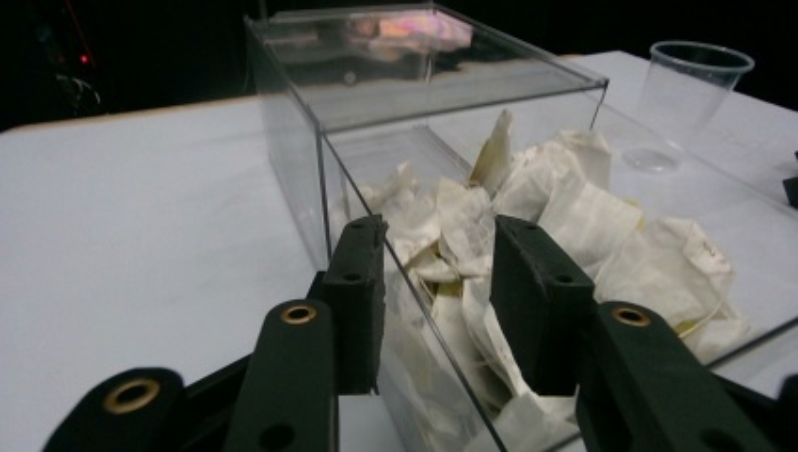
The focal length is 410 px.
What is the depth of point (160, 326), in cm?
21.6
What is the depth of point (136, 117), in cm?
40.4
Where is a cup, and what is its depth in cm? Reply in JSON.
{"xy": [697, 70], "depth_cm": 30.2}
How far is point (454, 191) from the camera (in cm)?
20.1
